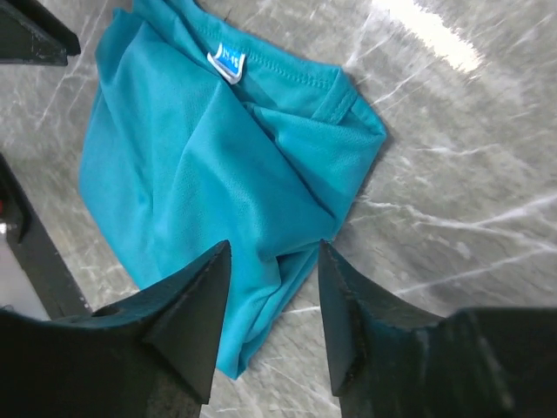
Q1. How far back from the lens is the teal t-shirt @ 218,166 in centimetres? Just the number.
A1. 18.4

Q2. Tell me which of the grey marbled desk @ 470,174 and point 52,171 is more distant from the lens.
A2. point 52,171

Q3. Compare the depth of point 204,43 and point 431,180. Which is farther?
A3. point 204,43

Q4. Is point 211,347 farther from the camera than point 468,208? Return a boolean.
A4. False

Q5. Point 402,67 is how far from the camera in centimetres? Just the number.
A5. 16.6

Q6. need distance the teal t-shirt @ 218,166 to the grey marbled desk @ 470,174
Give it in centimetres. Just the number.
A6. 12.5

